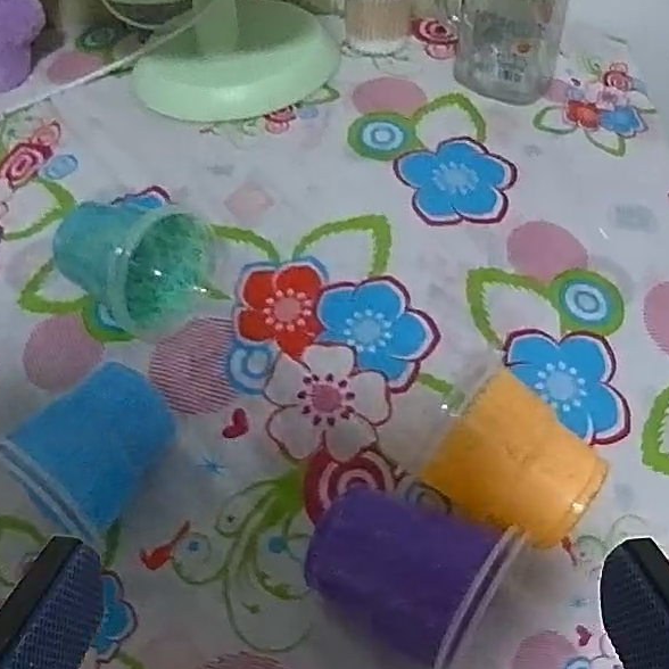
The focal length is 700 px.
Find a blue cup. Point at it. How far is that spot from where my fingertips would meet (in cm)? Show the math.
Where the fingertips would meet: at (356, 550), depth ≈ 12.9 cm
Blue cup: at (87, 445), depth ≈ 30.1 cm
Forward = object depth - fingertip depth = 30.1 - 12.9 = 17.2 cm
Right of the fingertips ≈ -12.1 cm
Down from the fingertips ≈ 0.4 cm
Distance = √(forward² + right² + down²) = √(17.2² + (-12.1)² + 0.4²) = 21.0 cm
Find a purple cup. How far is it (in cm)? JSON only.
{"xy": [409, 581], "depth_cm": 26.5}
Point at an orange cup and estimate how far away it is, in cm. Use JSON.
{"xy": [511, 451], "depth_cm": 29.7}
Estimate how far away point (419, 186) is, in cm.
47.3
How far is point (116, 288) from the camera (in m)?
0.356
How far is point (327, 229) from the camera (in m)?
0.452
